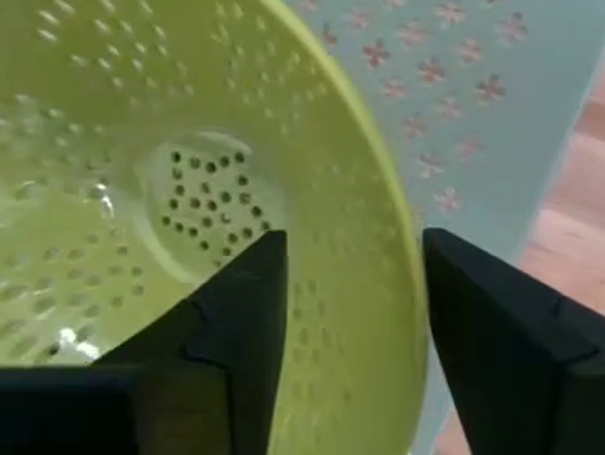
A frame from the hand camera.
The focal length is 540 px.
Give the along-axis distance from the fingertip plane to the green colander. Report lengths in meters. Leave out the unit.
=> 0.057
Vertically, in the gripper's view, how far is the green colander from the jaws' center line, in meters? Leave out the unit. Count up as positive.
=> 0.012
